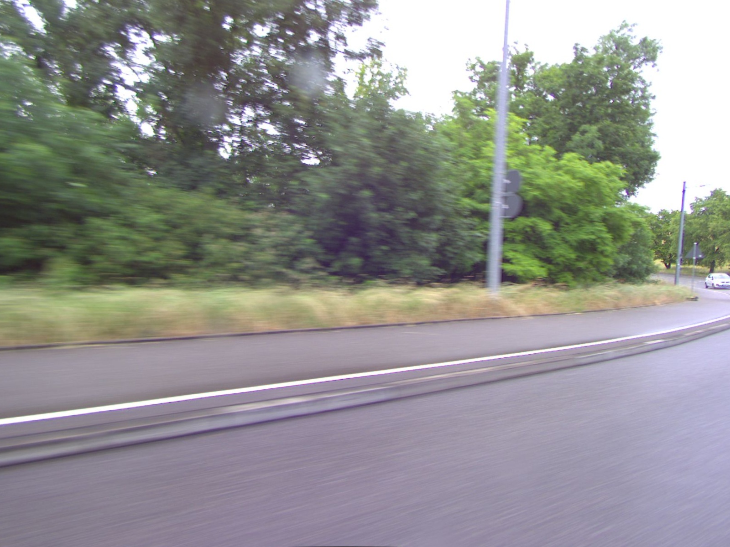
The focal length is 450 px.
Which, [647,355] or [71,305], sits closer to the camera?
[71,305]

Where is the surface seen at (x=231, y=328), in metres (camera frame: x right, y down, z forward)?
(-2.22, 0.87, 7.37)

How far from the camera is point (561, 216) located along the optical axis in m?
17.4

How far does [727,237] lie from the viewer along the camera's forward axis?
65.8m

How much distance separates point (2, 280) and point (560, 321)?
39.2 feet

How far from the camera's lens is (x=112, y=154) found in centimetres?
990

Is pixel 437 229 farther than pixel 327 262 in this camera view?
Yes

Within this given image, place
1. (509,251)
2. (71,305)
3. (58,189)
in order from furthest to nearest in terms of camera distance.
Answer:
(509,251) → (58,189) → (71,305)

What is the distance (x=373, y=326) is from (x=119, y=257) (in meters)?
5.12

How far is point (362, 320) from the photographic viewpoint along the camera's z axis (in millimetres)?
9200

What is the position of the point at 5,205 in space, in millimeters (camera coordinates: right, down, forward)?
(-6413, -1165, 7788)

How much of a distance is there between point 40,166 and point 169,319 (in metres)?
3.88

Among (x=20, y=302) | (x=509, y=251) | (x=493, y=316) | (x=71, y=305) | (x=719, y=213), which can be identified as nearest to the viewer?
(x=20, y=302)

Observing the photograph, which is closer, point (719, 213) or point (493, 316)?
point (493, 316)

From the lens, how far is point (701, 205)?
72.7m

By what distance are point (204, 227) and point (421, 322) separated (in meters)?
5.45

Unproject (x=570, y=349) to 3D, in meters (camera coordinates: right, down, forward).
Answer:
(3.57, 1.27, 7.96)

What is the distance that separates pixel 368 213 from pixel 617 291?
36.9ft

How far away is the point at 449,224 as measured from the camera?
15.0 m

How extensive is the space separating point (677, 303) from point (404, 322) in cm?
1593

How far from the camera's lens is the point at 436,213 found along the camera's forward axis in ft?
42.0

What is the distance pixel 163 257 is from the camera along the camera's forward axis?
9393mm

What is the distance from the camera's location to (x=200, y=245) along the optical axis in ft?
33.6
